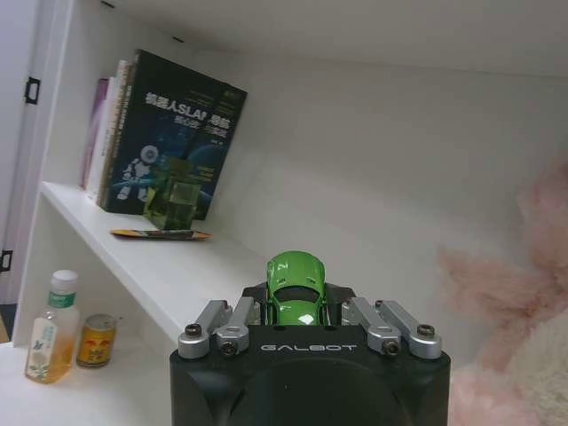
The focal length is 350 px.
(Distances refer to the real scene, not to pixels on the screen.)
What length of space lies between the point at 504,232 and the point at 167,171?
46.5 cm

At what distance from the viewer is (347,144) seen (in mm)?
486

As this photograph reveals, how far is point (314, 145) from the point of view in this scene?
20.54 inches

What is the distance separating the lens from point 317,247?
50.8 cm

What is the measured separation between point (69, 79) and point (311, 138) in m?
0.432

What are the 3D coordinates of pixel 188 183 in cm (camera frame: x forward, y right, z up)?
(53.7, -14.1, 5.0)

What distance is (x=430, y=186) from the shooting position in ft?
1.339

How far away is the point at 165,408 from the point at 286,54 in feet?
2.190

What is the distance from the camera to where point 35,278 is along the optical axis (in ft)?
2.184

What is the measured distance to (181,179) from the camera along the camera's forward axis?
0.530m

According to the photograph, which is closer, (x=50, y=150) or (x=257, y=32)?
(x=257, y=32)

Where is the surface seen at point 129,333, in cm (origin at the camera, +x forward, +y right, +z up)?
(83.1, -36.3, -28.3)

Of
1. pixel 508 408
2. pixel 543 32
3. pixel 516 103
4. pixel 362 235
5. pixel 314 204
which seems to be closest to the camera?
pixel 508 408

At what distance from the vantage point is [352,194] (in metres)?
0.476

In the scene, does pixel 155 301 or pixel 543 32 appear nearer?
pixel 543 32

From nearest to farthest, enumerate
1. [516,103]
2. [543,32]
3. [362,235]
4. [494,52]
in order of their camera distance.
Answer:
1. [543,32]
2. [494,52]
3. [516,103]
4. [362,235]

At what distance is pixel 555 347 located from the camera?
237 mm

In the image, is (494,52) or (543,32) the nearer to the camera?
(543,32)

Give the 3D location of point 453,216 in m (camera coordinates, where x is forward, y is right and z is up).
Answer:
(0.390, 0.195, -0.002)

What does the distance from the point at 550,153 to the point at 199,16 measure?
1.549 ft

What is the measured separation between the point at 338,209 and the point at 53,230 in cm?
54.4

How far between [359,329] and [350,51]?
0.399 metres

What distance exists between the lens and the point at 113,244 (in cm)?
44.6
